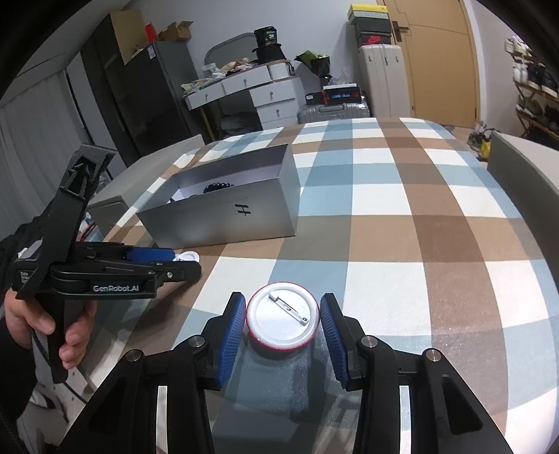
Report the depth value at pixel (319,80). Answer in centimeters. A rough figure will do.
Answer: About 162 cm from the camera.
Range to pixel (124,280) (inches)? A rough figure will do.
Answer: 5 in or so.
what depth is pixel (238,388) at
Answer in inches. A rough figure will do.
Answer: It's 4 in away.
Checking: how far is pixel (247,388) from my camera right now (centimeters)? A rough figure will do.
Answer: Pixel (247,388) sits about 11 cm away.
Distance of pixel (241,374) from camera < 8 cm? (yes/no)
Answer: no
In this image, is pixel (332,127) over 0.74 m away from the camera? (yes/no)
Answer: no
